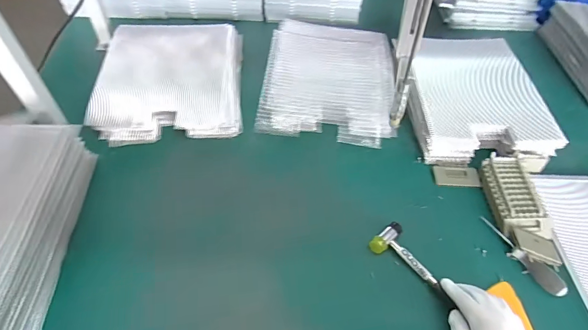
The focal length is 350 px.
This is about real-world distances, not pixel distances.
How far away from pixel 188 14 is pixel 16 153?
613mm

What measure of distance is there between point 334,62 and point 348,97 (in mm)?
102

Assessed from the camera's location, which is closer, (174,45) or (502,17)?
(174,45)

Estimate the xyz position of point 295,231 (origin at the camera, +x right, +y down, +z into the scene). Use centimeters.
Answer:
(0.3, 13.9, 74.4)

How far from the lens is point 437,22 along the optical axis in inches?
40.14

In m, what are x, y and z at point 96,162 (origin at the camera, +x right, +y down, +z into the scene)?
(-0.363, -0.005, 0.650)

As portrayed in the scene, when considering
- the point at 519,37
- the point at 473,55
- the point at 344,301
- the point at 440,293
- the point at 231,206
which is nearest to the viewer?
the point at 440,293

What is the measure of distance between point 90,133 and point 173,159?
17.0cm

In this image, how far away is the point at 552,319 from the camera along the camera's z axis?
549 mm

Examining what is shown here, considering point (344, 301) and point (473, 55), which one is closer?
point (344, 301)

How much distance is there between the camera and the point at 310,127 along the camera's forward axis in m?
0.73

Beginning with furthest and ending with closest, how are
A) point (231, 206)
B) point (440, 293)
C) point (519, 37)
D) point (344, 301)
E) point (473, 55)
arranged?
point (519, 37), point (473, 55), point (231, 206), point (344, 301), point (440, 293)

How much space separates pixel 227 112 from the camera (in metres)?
0.69

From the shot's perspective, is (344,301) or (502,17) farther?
(502,17)

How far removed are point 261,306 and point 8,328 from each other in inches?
16.09

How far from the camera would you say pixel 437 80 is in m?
0.91

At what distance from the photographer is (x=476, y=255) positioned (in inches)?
23.44

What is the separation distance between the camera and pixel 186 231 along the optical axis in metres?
0.73

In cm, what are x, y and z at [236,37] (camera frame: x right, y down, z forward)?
(-13.8, -30.6, 84.8)

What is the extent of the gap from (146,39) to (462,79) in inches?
29.67

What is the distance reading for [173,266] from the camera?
703 mm

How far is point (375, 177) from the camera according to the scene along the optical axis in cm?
70.1

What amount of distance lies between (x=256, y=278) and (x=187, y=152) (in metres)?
0.30
